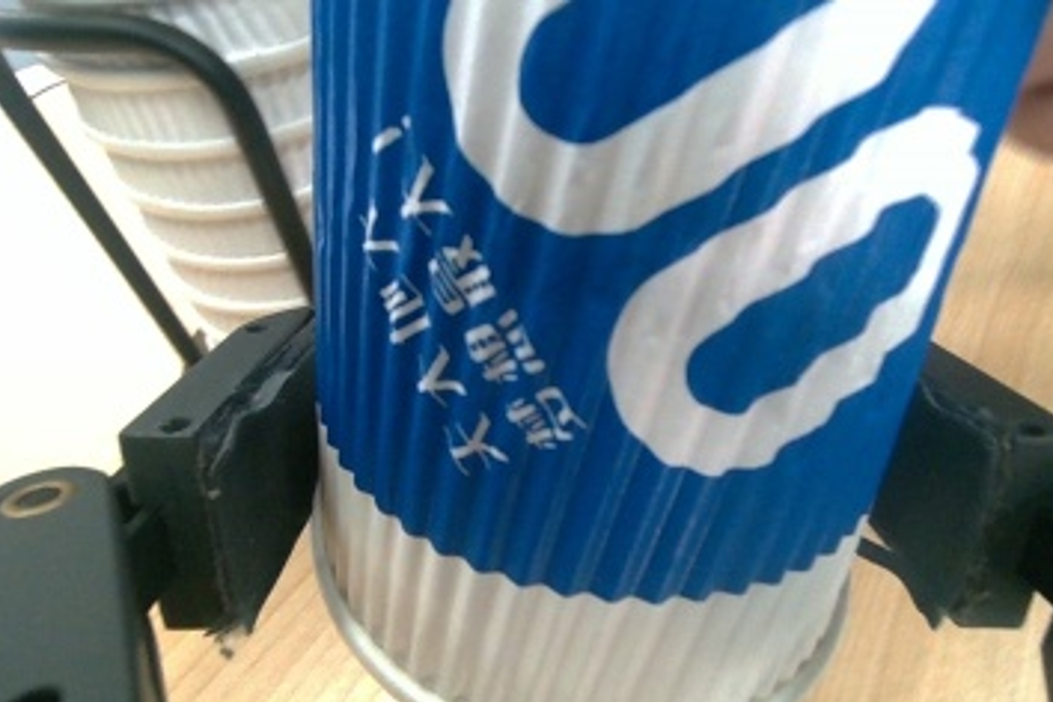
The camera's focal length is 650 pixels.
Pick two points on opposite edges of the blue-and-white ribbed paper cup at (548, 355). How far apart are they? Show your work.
True size ≈ 6.0 cm
Endpoints: (319, 355), (920, 355)
Apparent size = 920 - 319 = 601 px
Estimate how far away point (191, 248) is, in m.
0.155
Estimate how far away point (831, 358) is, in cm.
5.5
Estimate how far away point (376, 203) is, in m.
0.056
